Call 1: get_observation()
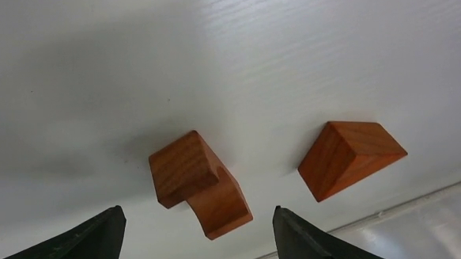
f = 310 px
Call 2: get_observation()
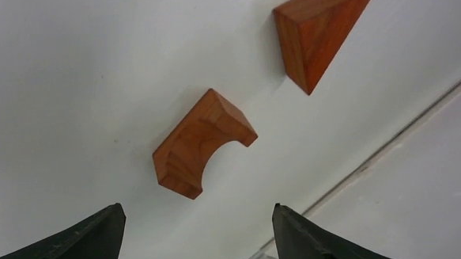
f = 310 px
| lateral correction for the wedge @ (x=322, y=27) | right |
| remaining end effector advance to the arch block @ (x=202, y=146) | 5 centimetres |
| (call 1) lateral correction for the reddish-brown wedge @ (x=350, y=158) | right 8 centimetres |
